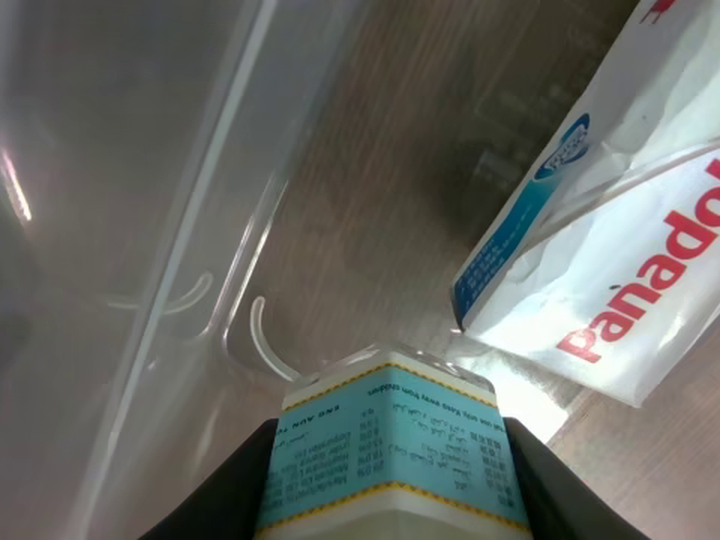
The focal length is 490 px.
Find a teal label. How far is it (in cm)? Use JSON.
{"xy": [390, 434], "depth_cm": 7.0}
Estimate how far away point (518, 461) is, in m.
0.078
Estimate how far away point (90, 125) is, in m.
0.119
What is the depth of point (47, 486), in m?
0.178
